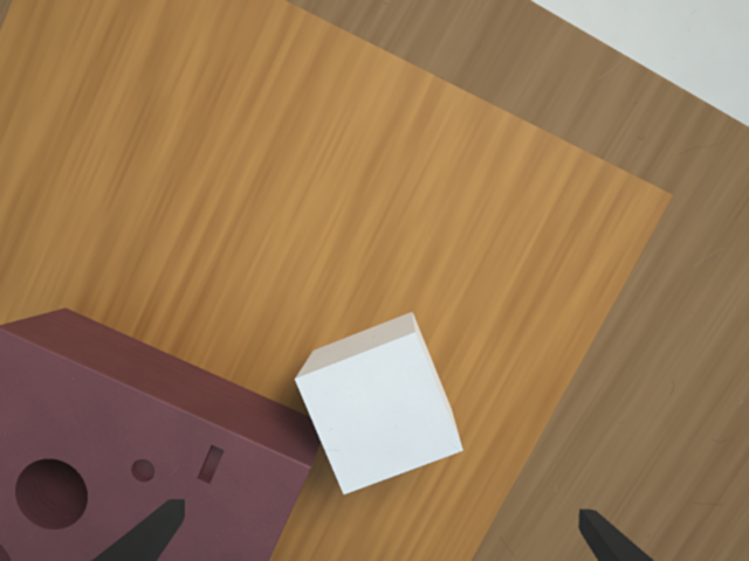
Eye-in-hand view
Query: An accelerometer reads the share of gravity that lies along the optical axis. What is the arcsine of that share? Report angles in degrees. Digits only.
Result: 84
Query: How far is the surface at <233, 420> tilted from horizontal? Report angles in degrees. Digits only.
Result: 90
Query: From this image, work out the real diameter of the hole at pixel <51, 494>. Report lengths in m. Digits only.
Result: 0.027
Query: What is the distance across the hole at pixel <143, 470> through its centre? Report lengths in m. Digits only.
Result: 0.008
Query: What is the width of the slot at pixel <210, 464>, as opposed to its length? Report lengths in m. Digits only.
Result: 0.005
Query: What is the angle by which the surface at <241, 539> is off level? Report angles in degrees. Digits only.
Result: 0
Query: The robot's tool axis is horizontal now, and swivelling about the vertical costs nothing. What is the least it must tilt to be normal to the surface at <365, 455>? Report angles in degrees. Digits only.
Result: 90
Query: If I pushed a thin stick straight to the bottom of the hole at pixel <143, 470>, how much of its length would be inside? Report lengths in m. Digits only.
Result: 0.004
